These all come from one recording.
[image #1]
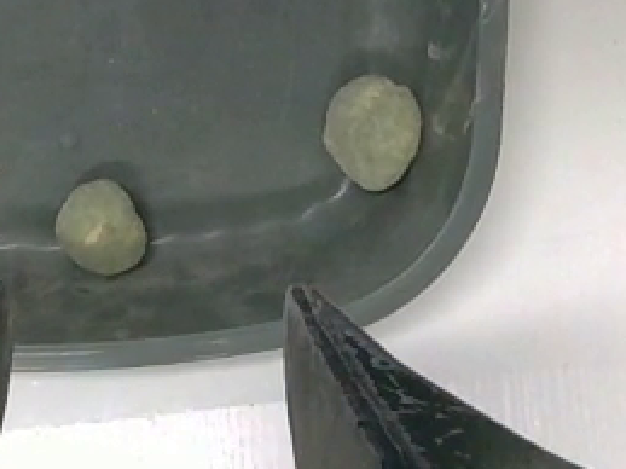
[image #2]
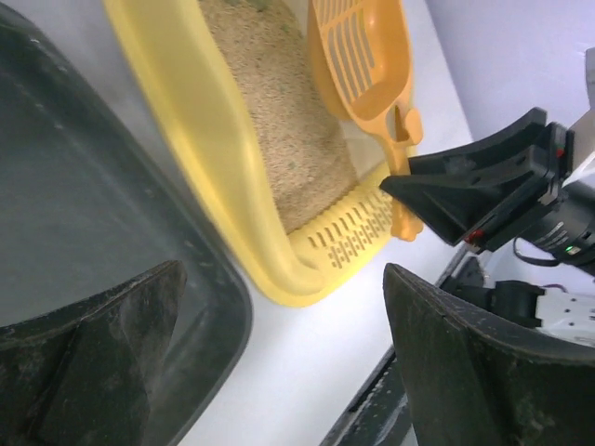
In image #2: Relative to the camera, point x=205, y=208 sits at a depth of 12.0 inches.
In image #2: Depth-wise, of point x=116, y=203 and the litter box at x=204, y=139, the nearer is the litter box at x=204, y=139.
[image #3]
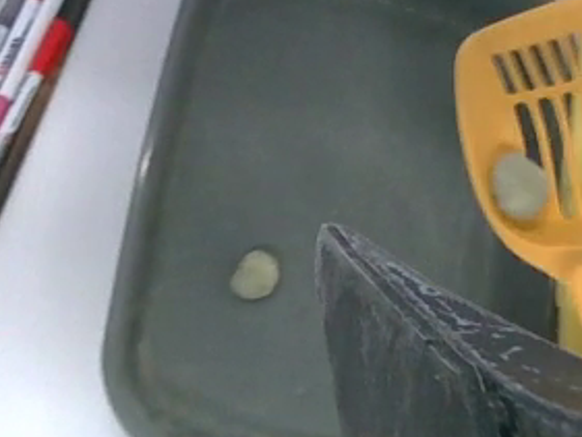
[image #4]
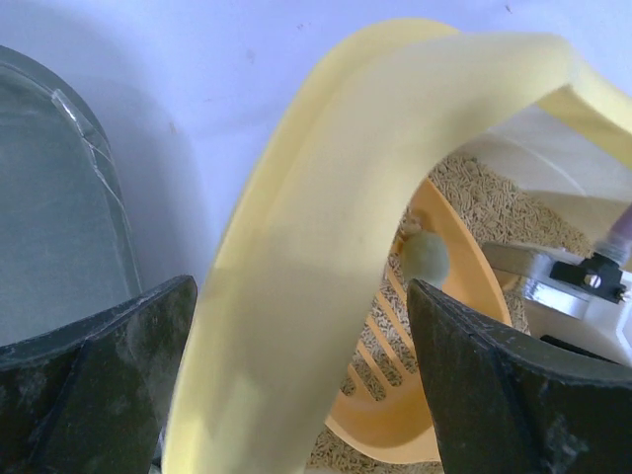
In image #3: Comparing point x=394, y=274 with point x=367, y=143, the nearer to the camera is point x=394, y=274.
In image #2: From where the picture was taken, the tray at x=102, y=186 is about 12.8 inches away.
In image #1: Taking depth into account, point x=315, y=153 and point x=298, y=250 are 1.3 inches apart.
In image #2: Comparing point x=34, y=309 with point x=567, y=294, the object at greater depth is point x=567, y=294.
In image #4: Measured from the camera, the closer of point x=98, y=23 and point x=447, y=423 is point x=447, y=423.
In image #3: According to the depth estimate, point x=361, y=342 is 5.3 inches from the camera.
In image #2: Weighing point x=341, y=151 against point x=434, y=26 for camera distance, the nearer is point x=341, y=151.
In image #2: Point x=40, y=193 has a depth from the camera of 11.7 inches.
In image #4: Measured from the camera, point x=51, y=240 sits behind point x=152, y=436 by 6.0 inches.
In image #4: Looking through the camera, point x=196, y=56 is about 9.9 inches away.
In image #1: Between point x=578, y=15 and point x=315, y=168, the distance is 4.1 inches.
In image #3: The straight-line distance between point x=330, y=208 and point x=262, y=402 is 5.3 inches.
